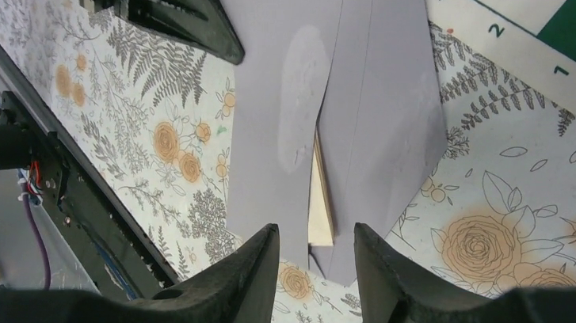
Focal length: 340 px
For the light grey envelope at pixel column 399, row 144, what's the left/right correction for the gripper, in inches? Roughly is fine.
2 inches right.
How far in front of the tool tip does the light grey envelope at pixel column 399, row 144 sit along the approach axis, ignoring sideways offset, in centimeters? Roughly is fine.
7 centimeters.
